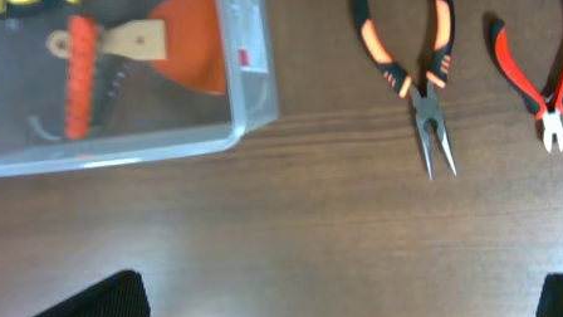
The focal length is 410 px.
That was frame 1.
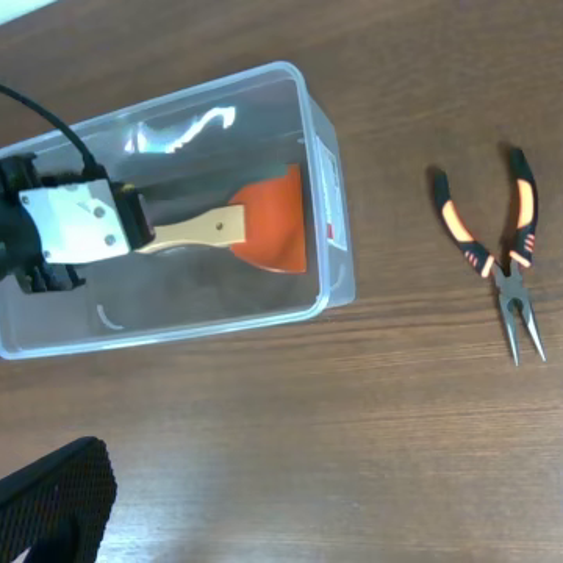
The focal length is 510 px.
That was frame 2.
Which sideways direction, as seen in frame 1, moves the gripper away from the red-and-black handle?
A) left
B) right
A) left
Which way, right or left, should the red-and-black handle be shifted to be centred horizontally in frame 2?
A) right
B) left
B) left
